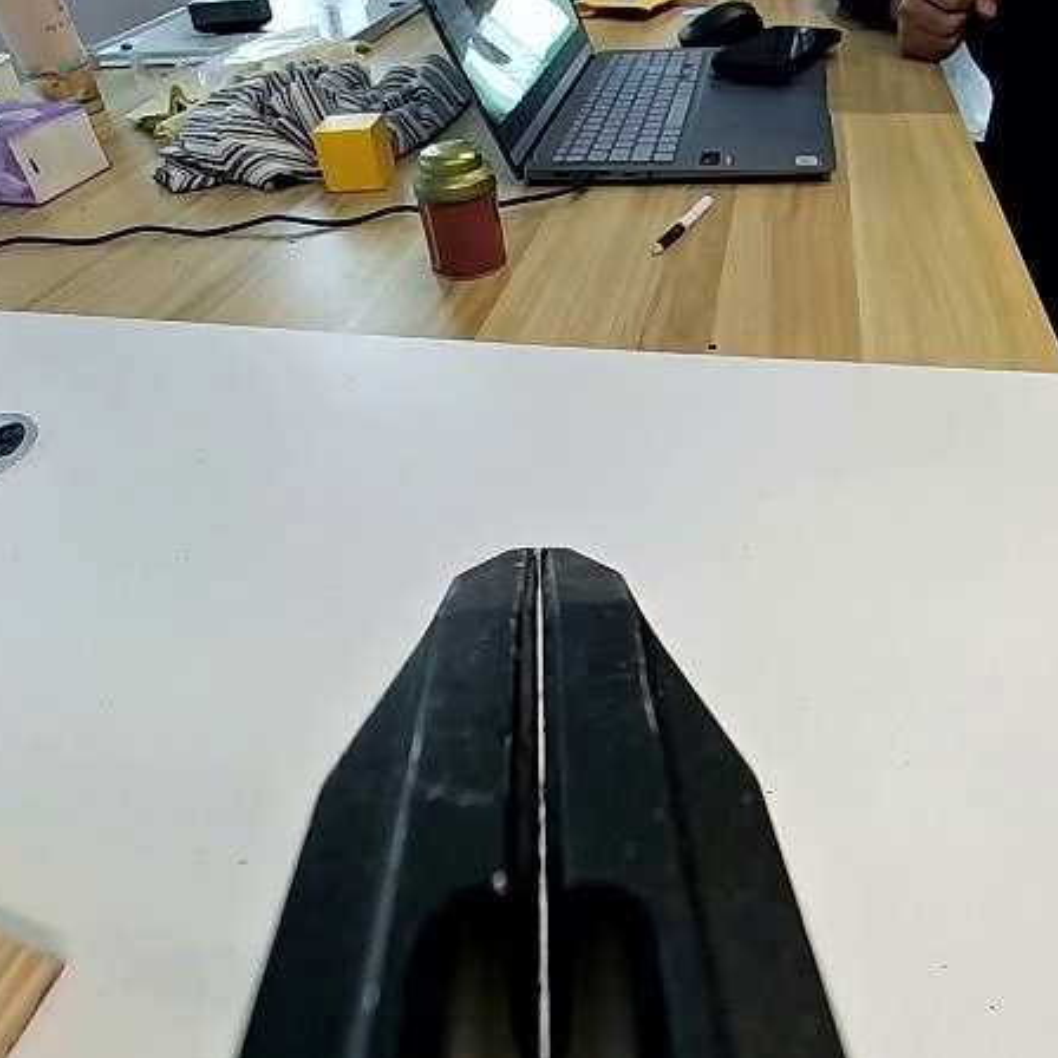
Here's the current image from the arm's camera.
- Would the small tin located at 459,209 be too wide to fit between fingers spread 7 centimeters apart?
1: No
2: Yes
- 1: No
- If a person carried the small tin located at 459,209 to the laptop, would they be moving it farther from the camera or closer to the camera?
1: closer
2: farther
- 2: farther
